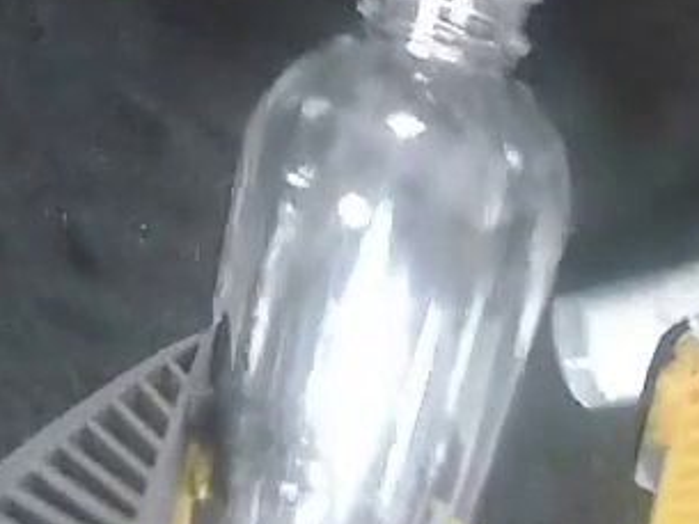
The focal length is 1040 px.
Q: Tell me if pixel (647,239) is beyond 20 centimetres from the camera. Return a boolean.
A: false
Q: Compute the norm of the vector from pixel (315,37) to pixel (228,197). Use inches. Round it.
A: 1 inch
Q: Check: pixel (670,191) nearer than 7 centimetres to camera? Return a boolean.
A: false
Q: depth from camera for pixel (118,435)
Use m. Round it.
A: 0.11 metres
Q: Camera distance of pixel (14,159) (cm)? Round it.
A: 16 centimetres
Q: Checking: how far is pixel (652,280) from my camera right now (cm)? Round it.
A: 16 centimetres
